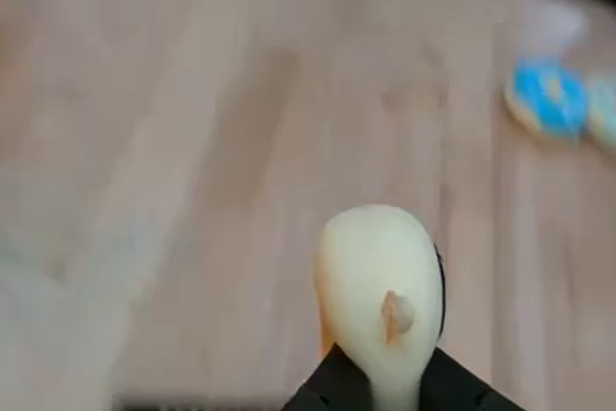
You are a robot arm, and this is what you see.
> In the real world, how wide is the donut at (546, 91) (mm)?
80 millimeters
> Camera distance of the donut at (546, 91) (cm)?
43.0 centimeters
